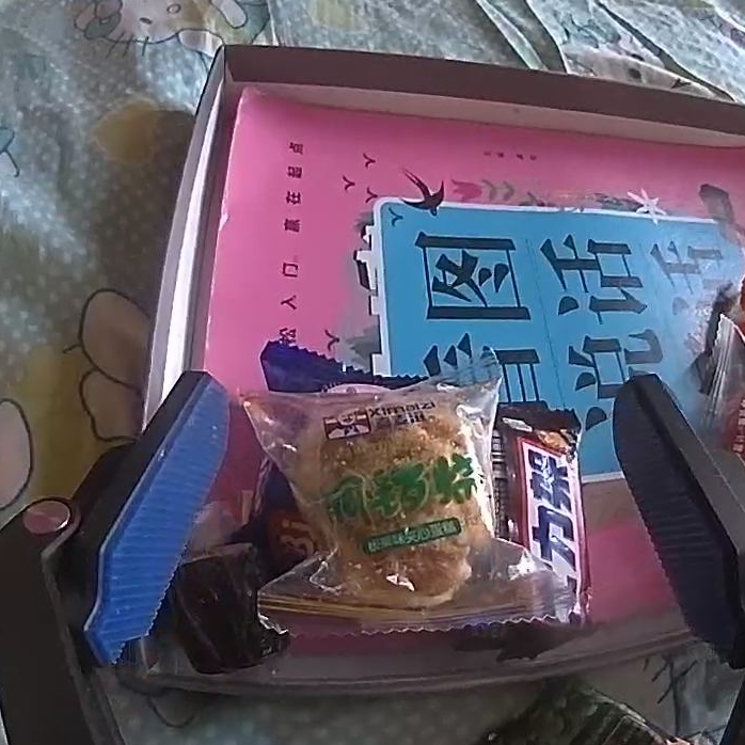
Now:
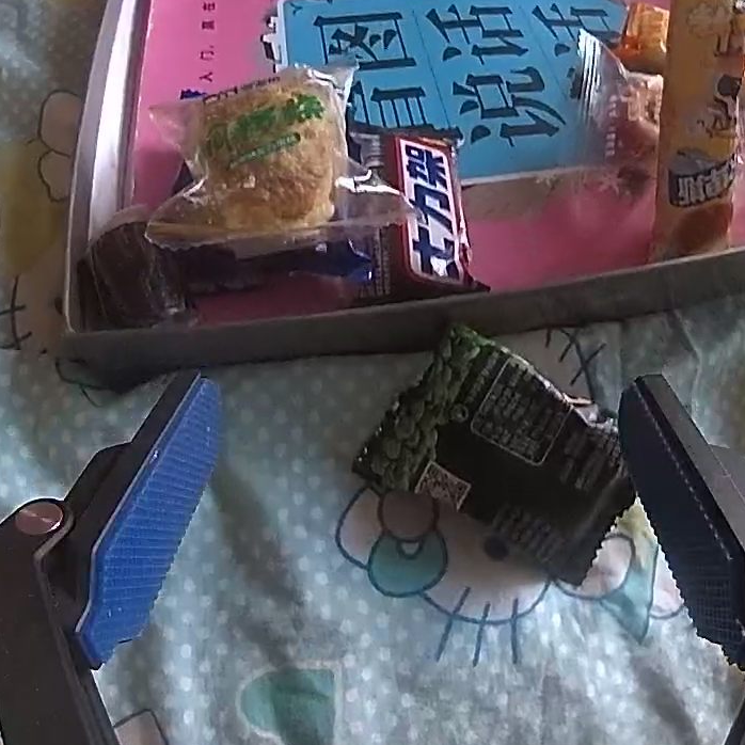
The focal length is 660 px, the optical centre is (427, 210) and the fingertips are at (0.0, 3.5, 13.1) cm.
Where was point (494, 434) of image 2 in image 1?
out of view
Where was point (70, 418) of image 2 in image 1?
[141, 741]
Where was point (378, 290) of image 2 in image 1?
[492, 633]
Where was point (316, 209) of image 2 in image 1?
[455, 583]
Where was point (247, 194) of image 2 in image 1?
[387, 582]
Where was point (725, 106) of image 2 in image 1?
out of view
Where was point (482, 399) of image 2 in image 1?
out of view
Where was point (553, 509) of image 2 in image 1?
out of view
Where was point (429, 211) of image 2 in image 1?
[554, 545]
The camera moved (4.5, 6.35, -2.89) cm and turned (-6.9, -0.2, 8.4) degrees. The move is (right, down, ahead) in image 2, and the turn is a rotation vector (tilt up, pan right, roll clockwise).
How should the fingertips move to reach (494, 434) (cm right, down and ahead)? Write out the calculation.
Match in image 1: out of view, so can't triangulate
Depth ≈ 15.7 cm
Right of the camera ≈ 1.7 cm
Down from the camera ≈ 5.6 cm
Offset = (right, down, depth) - fingertips = (1.7, 5.6, 15.7) - (0.0, 3.5, 13.1) = (1.7, 2.1, 2.6) cm
Is that point where the fingertips would close? no
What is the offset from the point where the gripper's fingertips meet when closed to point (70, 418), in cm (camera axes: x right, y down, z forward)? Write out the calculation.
Match in image 1: (141, 741)
Lens distortion: too large to triangulate
Depth ≈ 15.3 cm
Right of the camera ≈ -9.6 cm
Down from the camera ≈ 5.6 cm
Offset = (right, down, depth) - fingertips = (-9.6, 5.6, 15.3) - (0.0, 3.5, 13.1) = (-9.6, 2.1, 2.2) cm
Is that point where the fingertips would close? no
